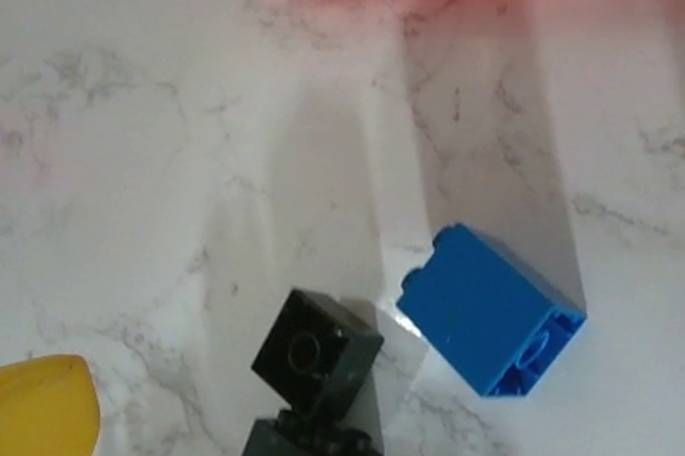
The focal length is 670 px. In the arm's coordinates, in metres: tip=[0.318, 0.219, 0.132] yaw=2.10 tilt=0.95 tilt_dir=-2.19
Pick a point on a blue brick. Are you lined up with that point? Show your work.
Blue brick: at (489, 311)
Spot straight below the gripper: (633, 411)
Offset right in the picture ≈ -0.028 m
Offset up in the picture ≈ 0.024 m
Picture right, in the arm's axes = (cos(yaw), sin(yaw)) = (cos(2.10), sin(2.10)) = (-0.505, 0.863)
Picture up, in the arm's axes = (-sin(yaw), cos(yaw)) = (-0.863, -0.505)
Move = offset right · picture right + offset up · picture up = -0.028 · (-0.505, 0.863) + 0.024 · (-0.863, -0.505) = (-0.007, -0.036) m
New position = tip + move = (0.318, 0.219) + (-0.007, -0.036) = (0.311, 0.183) m
Distance to move = √((-0.007)² + (-0.036)²) = 0.037 m
Lined up (within 0.02 m)? 0.037 ≥ 0.02, so no
